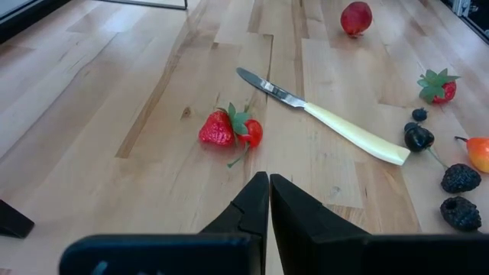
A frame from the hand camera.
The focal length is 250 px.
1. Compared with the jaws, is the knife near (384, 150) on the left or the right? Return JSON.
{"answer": "right"}
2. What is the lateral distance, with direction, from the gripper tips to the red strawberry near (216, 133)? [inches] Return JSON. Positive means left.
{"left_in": 1.5}
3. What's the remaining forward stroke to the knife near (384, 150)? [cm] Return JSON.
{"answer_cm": 11.6}
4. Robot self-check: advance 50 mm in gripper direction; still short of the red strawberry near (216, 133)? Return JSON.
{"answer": true}
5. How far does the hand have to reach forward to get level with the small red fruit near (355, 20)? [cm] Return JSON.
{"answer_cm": 32.8}
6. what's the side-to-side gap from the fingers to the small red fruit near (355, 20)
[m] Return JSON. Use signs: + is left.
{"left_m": -0.159}
